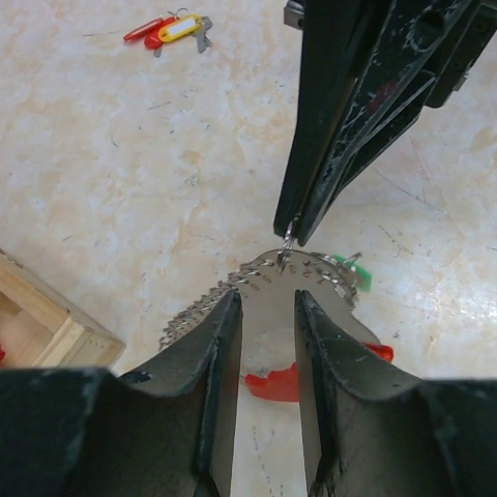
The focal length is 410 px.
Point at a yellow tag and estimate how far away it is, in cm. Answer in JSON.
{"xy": [185, 25], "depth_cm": 42.3}
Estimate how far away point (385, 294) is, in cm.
27.3
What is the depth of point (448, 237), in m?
0.281
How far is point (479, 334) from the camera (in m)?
0.251
